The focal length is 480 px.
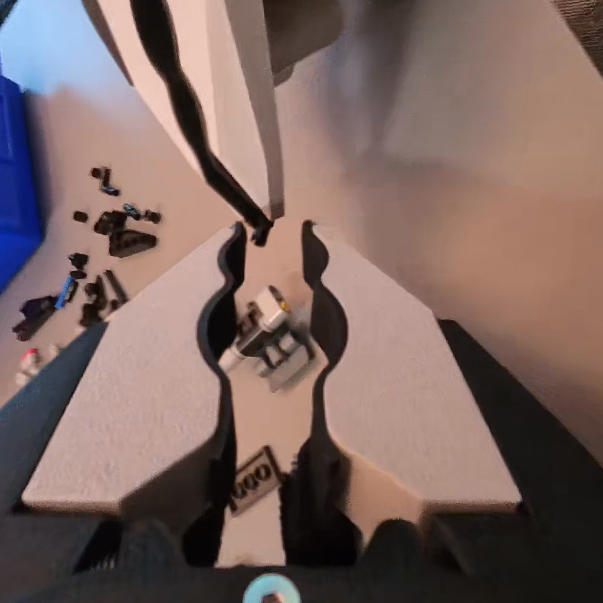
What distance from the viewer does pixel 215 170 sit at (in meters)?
0.14

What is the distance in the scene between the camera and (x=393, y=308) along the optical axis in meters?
0.10

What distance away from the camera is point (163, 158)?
0.905 feet

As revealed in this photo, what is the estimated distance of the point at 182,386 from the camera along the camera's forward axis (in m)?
0.08

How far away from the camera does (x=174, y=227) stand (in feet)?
0.86

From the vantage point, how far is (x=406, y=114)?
0.18 metres

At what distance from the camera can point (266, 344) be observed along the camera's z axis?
197 mm

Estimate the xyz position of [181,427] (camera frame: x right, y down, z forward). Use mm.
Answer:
(-19, 19, 73)

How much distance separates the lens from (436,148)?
0.17 meters

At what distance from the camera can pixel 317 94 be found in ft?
0.69
